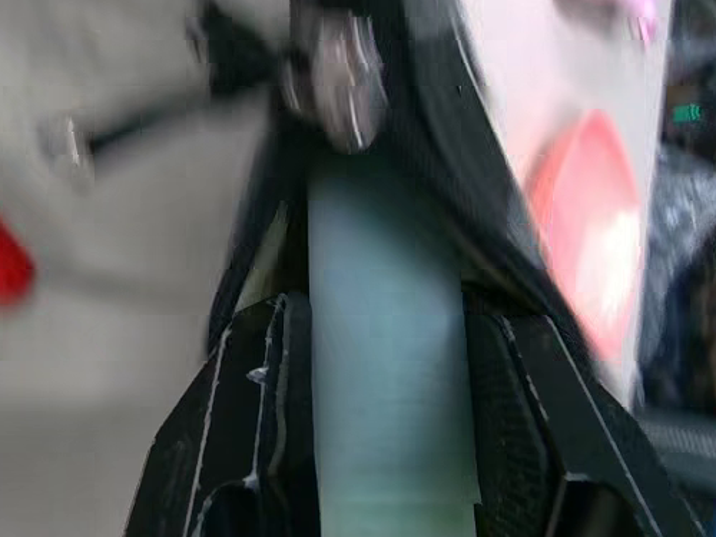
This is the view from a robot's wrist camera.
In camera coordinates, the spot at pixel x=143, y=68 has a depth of 16.4 centimeters.
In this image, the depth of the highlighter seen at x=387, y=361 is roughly 8.5 centimeters.
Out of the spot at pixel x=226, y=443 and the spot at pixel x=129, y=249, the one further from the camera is the spot at pixel x=129, y=249.
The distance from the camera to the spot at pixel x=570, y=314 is 8.3 centimeters.
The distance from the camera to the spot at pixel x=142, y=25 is 16.4 centimeters.
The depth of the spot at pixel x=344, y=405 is 8.4 centimeters.
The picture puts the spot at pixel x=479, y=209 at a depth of 8.2 centimeters.
